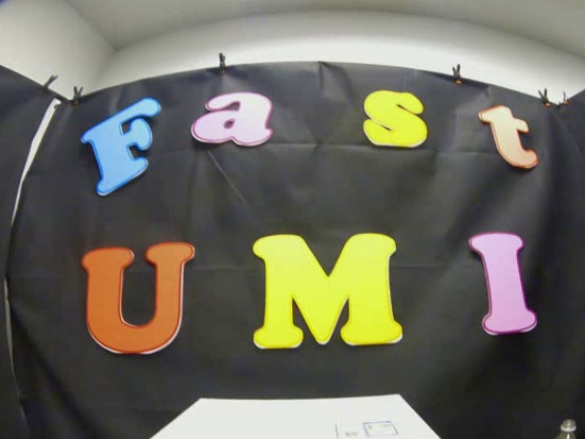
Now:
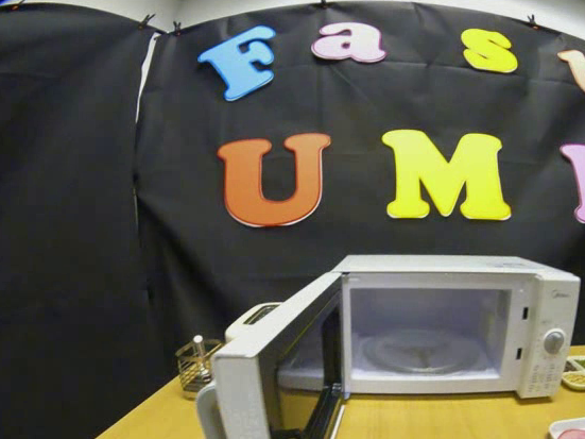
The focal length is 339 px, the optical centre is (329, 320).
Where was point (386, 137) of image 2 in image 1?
[258, 246]
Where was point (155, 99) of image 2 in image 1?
[35, 186]
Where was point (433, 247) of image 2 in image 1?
[306, 379]
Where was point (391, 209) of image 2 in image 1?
[258, 338]
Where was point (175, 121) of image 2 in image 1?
[52, 219]
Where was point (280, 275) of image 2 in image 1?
[140, 406]
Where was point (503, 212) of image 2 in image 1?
[393, 333]
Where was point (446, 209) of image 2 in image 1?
[323, 336]
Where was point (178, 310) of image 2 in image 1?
[52, 428]
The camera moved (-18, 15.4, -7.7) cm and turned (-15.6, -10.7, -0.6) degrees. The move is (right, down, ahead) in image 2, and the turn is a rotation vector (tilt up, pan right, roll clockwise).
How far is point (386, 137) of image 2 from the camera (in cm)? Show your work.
In image 1: (258, 246)
Lens distortion: too large to triangulate
Depth ~ 77.9 cm
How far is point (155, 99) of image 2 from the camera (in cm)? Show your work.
In image 1: (35, 186)
Lens distortion: too large to triangulate
Depth ~ 72.2 cm
